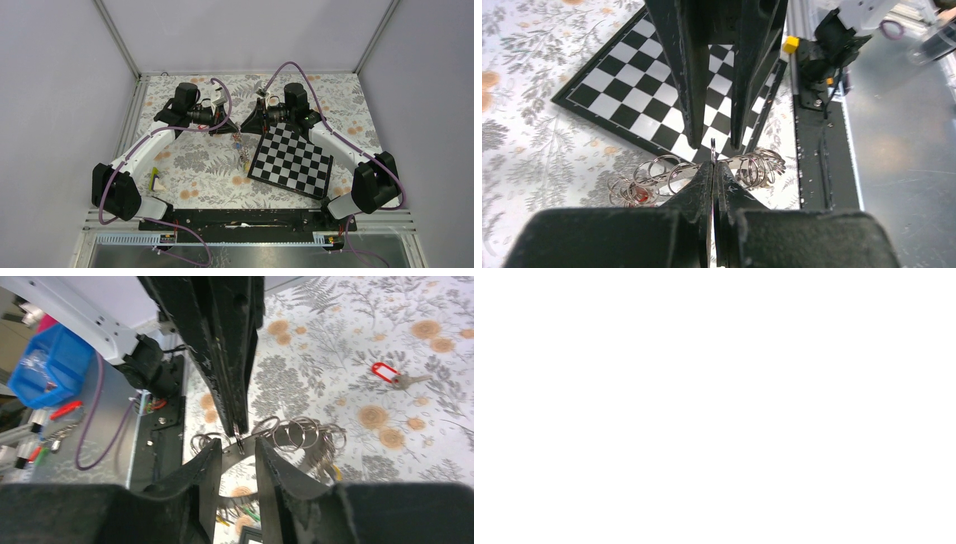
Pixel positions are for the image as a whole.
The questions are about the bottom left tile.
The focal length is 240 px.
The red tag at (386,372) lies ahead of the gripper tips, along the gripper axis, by 8.5 in.
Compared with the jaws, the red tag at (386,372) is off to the right.
